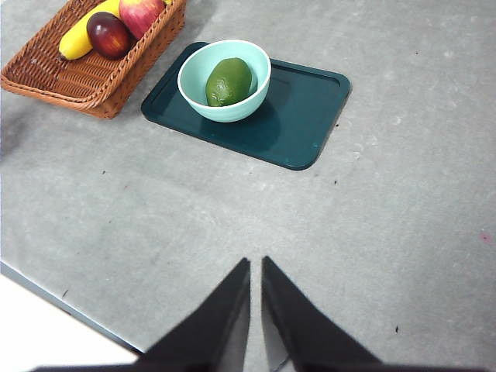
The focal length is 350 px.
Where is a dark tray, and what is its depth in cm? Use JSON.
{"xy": [302, 116], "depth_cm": 45.9}
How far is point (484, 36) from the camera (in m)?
0.491
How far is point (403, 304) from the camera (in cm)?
33.5
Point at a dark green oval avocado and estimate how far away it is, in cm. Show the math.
Pixel: (227, 82)
Edge pixels: (207, 82), (251, 82)
Size in the image = 251 - 207 = 44 px
True size ≈ 5.7 cm
Distance = focal length * true size / size in the image = 350 * 5.7 / 44 = 45.3 cm
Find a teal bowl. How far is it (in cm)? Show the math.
Pixel: (198, 71)
Edge pixels: (178, 74), (268, 86)
Size in the image = sqrt((268 - 178)^2 + (86 - 74)^2) = 91 px
True size ≈ 11.6 cm
Distance = focal length * true size / size in the image = 350 * 11.6 / 91 = 44.6 cm
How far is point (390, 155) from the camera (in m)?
0.417
